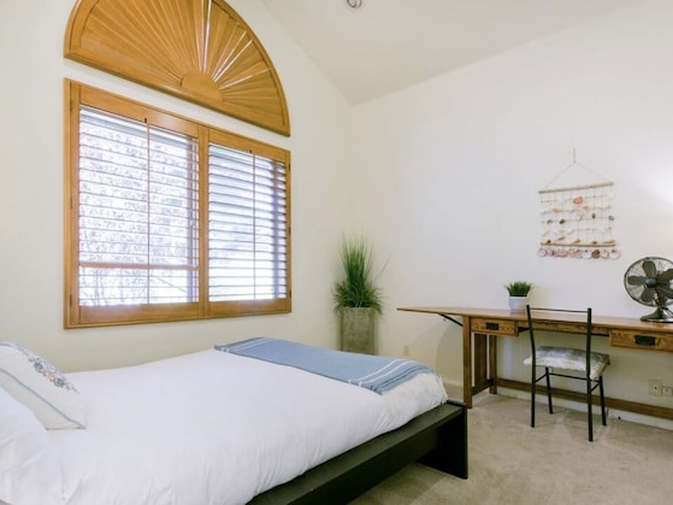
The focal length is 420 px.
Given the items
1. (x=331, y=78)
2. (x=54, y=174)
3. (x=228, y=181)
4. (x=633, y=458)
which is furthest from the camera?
(x=331, y=78)

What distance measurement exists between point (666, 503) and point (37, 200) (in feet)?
12.3

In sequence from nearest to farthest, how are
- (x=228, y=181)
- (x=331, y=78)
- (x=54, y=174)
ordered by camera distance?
1. (x=54, y=174)
2. (x=228, y=181)
3. (x=331, y=78)

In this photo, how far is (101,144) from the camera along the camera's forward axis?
2901 millimetres

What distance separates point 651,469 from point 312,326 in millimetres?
2884

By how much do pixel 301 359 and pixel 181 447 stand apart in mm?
1146

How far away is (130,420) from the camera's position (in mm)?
1495

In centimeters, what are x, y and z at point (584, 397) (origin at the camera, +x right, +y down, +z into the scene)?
(186, 108, 306)

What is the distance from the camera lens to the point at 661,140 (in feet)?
9.28

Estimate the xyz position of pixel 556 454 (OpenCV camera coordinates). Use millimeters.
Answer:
(1268, 1162, 2355)

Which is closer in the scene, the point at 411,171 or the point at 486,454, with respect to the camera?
the point at 486,454

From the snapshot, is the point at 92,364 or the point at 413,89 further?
the point at 413,89

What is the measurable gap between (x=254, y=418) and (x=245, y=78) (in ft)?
10.4

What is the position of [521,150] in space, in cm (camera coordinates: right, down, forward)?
(158, -87, 350)

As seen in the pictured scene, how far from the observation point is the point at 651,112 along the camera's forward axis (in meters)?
2.87

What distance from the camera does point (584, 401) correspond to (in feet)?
10.0

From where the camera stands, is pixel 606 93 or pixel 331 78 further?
pixel 331 78

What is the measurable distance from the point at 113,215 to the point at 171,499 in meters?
2.28

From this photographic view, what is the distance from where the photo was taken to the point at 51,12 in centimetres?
273

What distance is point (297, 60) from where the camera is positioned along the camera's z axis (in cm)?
426

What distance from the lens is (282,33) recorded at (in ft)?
13.5

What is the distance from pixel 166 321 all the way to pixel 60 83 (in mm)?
1736

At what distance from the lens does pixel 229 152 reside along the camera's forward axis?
3656 mm
